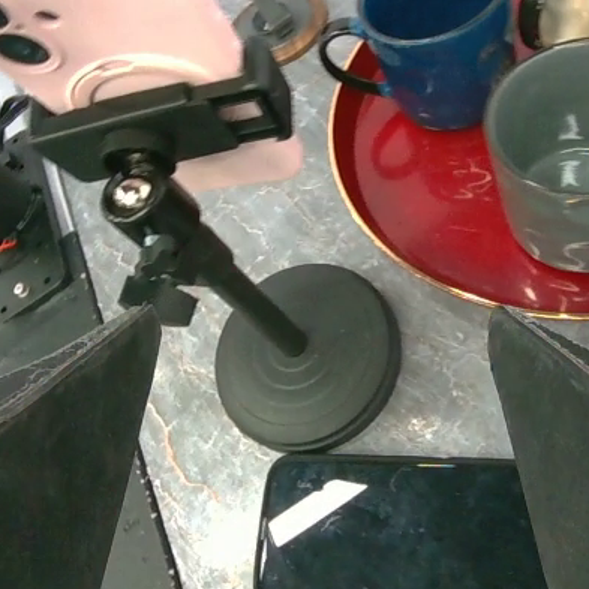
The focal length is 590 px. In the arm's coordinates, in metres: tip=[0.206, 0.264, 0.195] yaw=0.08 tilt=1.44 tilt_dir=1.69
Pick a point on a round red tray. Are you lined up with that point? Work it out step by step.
Round red tray: at (417, 188)
Where the gripper would land if it went straight down: (435, 462)
Offset right in the image ≈ 0.007 m (measured parallel to the ground, though from here the point appears left of the landing spot)
Offset up in the image ≈ 0.167 m
Image right, in the arm's axes = (cos(yaw), sin(yaw)) = (cos(0.08), sin(0.08)) = (0.997, 0.080)
Image up, in the arm's axes = (-sin(yaw), cos(yaw)) = (-0.080, 0.997)
Move = offset right · image right + offset up · image up = 0.007 · (0.997, 0.080) + 0.167 · (-0.080, 0.997) = (-0.006, 0.167) m
New position = tip + move = (0.206, 0.264) + (-0.006, 0.167) = (0.200, 0.431) m
Distance to move = √((-0.006)² + 0.167²) = 0.167 m
Lined up (within 0.02 m)? 0.167 ≥ 0.02, so no
